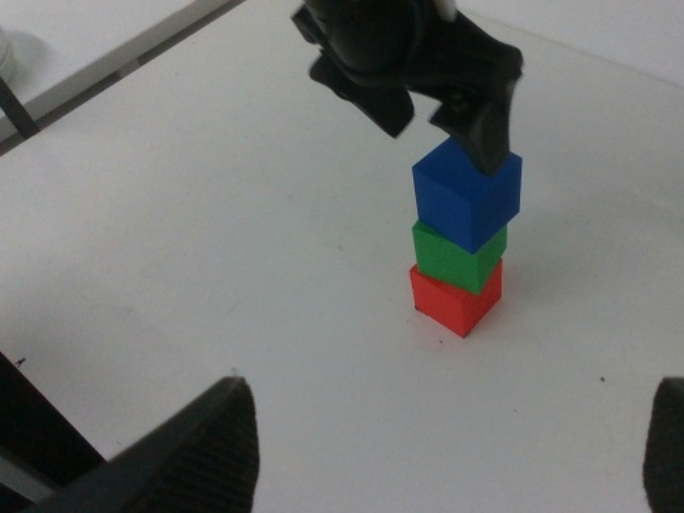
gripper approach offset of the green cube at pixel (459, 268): 31.1 cm.
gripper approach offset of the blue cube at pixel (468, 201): 26.8 cm.
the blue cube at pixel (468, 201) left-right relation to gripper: Right.
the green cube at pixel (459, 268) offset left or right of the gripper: 2.1 cm right.
